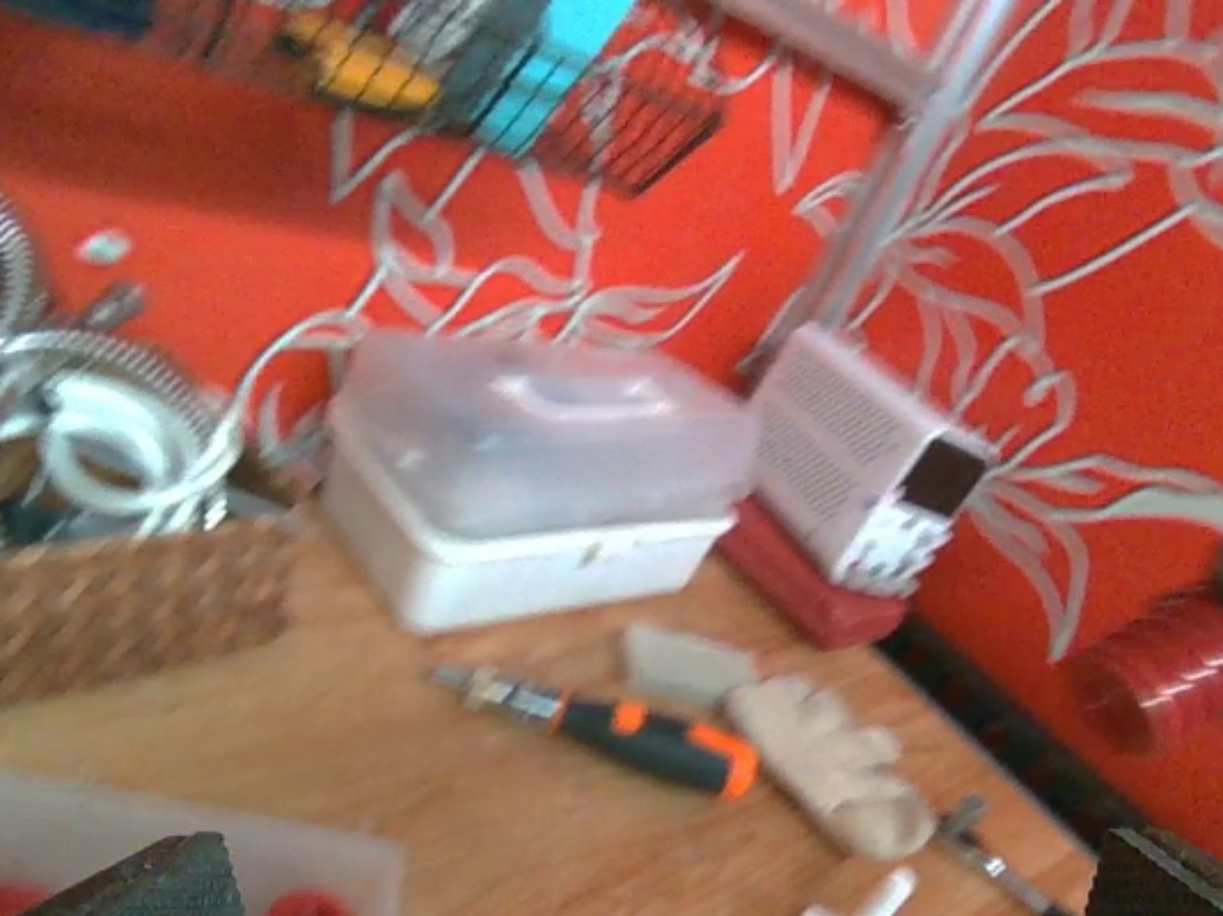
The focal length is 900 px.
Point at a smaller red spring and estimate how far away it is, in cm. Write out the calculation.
Pixel: (1180, 665)
Edges: (1141, 619), (1212, 717)
Span in the image = √((1212 − 1141)² + (717 − 619)²) = 121 px
True span ≈ 2.6 cm
Depth = focal length × true span / span in the image = 900 × 2.6 / 121 = 19.3 cm
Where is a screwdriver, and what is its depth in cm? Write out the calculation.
Pixel: (688, 754)
Edges: (438, 667), (754, 776)
Span in the image = √((754 − 438)² + (776 − 667)²) = 334 px
True span ≈ 18.9 cm
Depth = focal length × true span / span in the image = 900 × 18.9 / 334 = 50.9 cm
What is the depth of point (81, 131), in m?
0.437
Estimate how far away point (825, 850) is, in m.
0.526
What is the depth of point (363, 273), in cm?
57.2
